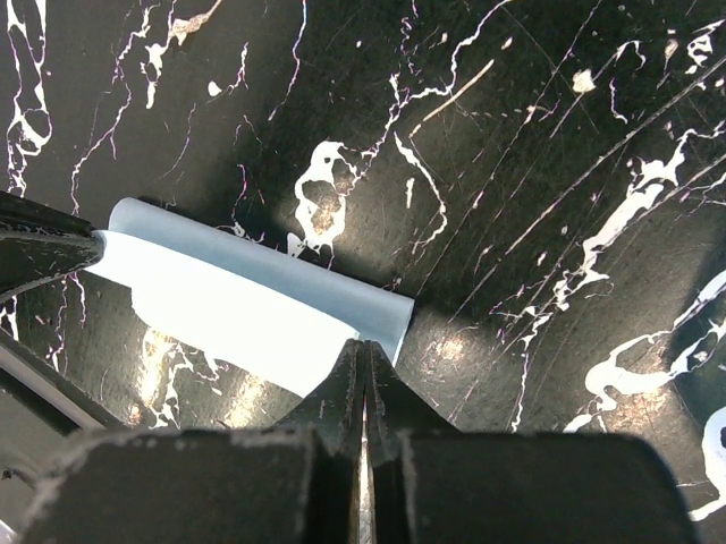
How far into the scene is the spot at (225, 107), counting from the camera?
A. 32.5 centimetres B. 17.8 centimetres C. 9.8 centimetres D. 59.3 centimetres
B.
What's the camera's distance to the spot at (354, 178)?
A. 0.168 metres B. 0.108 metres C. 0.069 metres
A.
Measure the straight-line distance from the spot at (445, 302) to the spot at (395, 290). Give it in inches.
0.8 inches.
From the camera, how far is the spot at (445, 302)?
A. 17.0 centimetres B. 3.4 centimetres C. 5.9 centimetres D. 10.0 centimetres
A.
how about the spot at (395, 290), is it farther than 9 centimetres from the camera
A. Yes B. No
A.
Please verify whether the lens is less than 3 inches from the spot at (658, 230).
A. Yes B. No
B.
